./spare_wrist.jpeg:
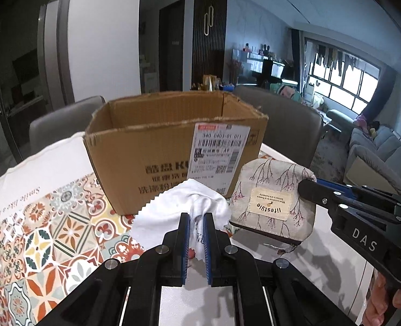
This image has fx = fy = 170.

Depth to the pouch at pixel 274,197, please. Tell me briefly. Maybe 15.4 centimeters.
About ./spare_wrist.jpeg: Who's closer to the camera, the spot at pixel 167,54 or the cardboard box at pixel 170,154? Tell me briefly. The cardboard box at pixel 170,154, it seems.
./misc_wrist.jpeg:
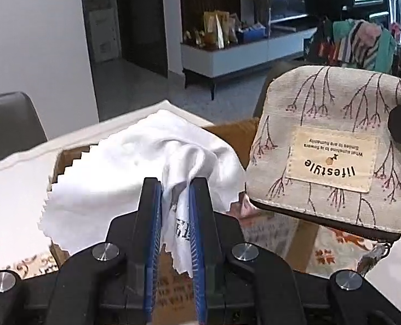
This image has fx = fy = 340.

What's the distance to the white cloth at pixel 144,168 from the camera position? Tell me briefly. 12.7 centimeters.
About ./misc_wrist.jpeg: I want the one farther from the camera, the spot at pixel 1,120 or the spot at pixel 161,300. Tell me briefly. Probably the spot at pixel 1,120.
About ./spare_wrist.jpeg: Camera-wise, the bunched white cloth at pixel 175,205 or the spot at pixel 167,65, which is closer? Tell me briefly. the bunched white cloth at pixel 175,205
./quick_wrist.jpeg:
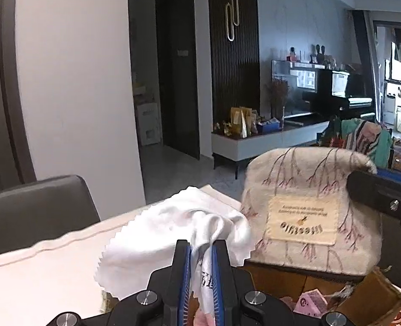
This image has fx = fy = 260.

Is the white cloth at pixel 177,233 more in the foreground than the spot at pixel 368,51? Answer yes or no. Yes.
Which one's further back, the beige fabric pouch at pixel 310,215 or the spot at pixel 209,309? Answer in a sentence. The beige fabric pouch at pixel 310,215 lies farther out.
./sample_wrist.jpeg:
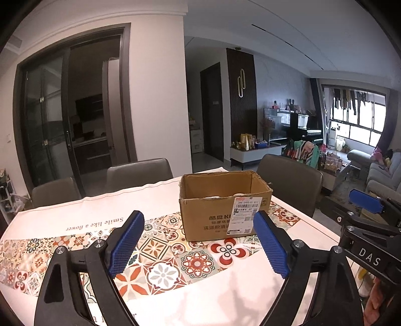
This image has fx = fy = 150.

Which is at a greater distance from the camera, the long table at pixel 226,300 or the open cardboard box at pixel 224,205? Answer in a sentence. I'd go with the open cardboard box.
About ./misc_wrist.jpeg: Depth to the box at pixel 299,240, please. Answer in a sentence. It's about 29.9 centimeters away.
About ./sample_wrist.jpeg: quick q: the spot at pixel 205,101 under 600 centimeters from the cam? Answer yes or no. Yes.
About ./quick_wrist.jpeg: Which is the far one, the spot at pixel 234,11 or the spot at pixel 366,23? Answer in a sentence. The spot at pixel 366,23 is farther.
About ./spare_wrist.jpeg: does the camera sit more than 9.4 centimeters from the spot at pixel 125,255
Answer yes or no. Yes.
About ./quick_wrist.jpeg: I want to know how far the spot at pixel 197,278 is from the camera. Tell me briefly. Approximately 11.4 centimeters.
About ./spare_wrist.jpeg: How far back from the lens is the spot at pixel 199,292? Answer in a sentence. I'd estimate 15.7 centimeters.
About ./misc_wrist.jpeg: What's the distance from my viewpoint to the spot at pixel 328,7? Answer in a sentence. I'd say 331.0 centimeters.
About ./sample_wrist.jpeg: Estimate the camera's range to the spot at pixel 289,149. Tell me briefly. About 135.7 centimeters.
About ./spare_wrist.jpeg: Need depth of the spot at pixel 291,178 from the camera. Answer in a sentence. That's 14.9 centimeters.
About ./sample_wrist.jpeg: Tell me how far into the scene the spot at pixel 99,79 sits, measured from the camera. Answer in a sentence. Its depth is about 241.3 centimeters.
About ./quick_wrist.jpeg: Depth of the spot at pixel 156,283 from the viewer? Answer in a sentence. It's 8.7 centimeters away.
